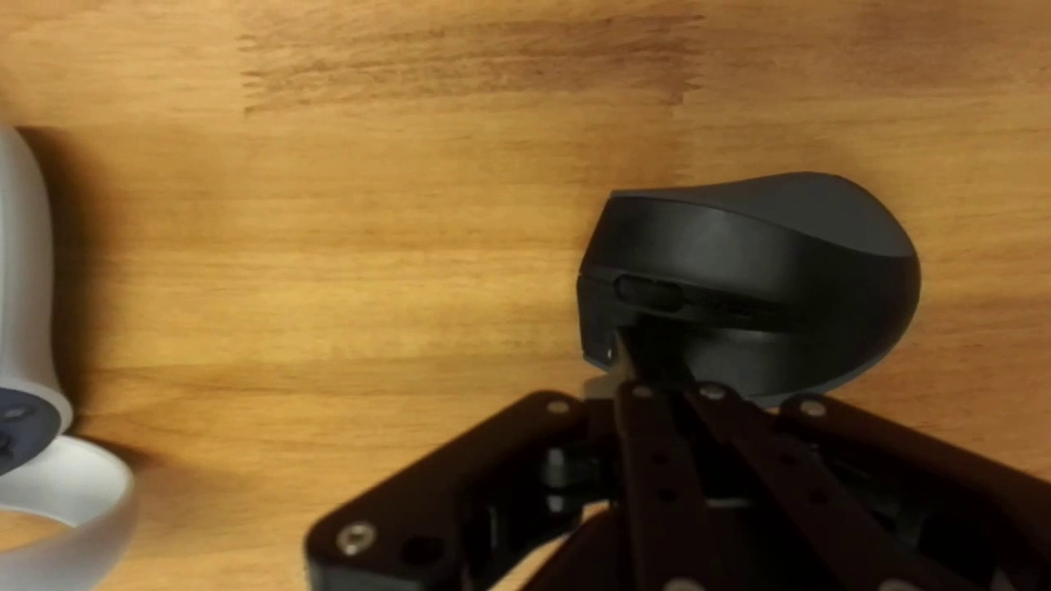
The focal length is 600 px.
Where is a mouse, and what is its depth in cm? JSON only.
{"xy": [764, 271], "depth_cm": 15.7}
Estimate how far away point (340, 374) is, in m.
0.202
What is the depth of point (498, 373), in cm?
20.3
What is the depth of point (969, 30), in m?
0.176
